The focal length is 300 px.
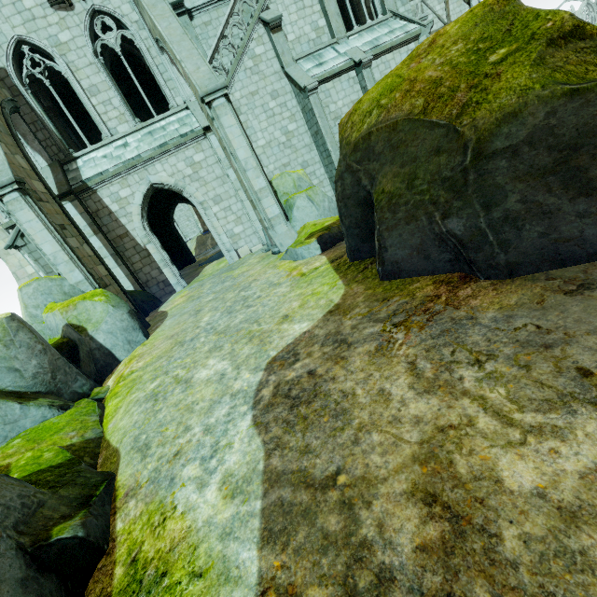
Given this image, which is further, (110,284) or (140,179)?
(140,179)

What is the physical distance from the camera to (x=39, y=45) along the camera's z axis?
39.0 feet

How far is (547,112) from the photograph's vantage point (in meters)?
3.34

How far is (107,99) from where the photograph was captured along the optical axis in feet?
42.5

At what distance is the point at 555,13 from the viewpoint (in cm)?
395

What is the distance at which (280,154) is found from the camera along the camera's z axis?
16.1m

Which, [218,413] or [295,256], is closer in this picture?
[218,413]

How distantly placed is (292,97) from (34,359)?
15.9 metres

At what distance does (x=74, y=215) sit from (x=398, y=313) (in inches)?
568

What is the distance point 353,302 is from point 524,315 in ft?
7.97

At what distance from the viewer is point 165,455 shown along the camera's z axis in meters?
3.72

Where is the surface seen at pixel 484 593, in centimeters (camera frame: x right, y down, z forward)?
(94, 149, 150)

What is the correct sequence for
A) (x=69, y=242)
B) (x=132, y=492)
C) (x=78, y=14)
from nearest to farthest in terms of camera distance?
(x=132, y=492), (x=69, y=242), (x=78, y=14)

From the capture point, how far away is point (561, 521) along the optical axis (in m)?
1.61

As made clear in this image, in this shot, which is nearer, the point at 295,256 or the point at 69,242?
the point at 295,256

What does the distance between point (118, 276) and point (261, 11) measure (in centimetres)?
1426

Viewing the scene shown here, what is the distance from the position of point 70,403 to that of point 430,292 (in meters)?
7.27

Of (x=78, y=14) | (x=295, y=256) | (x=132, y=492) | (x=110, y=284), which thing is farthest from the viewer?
(x=78, y=14)

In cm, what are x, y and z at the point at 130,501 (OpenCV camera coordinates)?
(-191, 230, 338)

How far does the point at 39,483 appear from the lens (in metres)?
3.51

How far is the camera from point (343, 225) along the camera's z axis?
21.8 ft

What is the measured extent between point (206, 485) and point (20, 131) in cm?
1641

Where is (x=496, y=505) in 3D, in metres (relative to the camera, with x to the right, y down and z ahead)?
(1.19, 1.24, 1.79)
